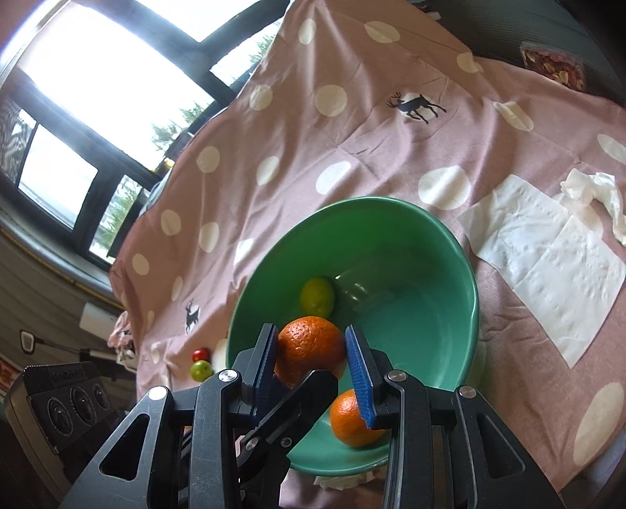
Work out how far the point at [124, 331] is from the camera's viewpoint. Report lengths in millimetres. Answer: approx. 689 millimetres
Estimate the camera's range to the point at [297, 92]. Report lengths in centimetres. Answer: approx. 41.1 centimetres
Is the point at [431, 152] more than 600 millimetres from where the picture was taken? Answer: no
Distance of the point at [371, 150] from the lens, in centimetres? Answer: approx. 33.6 centimetres
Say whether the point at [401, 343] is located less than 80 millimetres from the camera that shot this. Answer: no
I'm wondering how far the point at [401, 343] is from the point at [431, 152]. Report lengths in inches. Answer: approx. 9.6 inches
